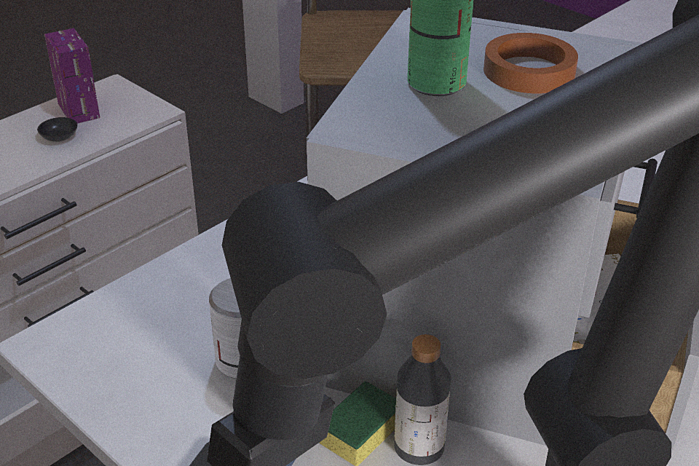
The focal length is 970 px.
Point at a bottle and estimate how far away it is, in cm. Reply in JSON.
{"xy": [422, 403], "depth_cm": 103.6}
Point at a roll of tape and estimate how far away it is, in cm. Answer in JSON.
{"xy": [533, 49], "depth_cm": 113.8}
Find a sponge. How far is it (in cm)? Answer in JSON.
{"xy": [360, 423], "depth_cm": 109.8}
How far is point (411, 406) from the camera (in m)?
1.044
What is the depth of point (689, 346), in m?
1.016
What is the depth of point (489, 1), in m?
4.073
